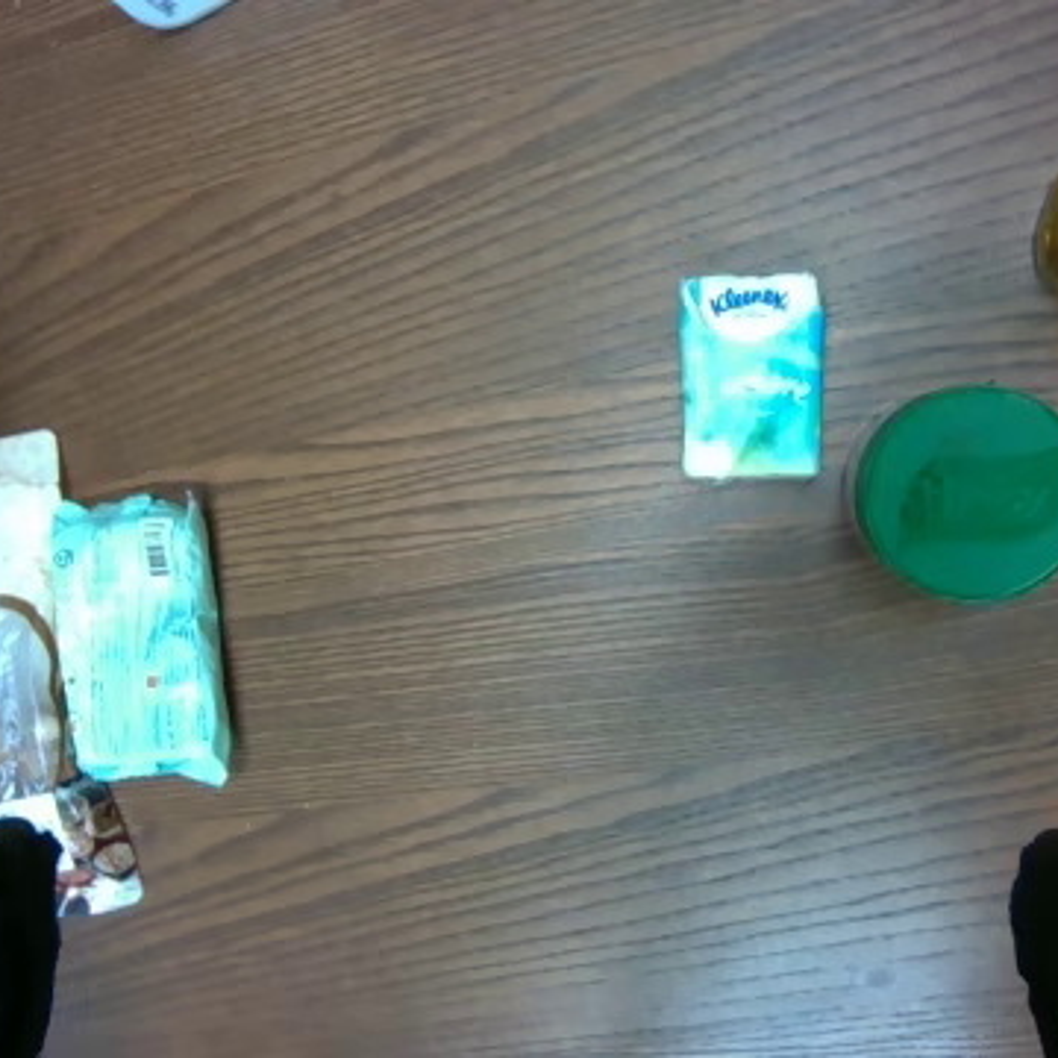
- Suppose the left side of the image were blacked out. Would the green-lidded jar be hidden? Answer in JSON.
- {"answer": "no"}
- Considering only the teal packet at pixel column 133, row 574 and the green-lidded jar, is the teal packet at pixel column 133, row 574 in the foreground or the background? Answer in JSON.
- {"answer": "the background"}
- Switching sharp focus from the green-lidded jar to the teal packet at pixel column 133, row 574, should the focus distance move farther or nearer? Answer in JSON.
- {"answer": "farther"}
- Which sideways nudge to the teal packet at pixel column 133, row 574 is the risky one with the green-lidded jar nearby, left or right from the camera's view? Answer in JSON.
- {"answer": "right"}
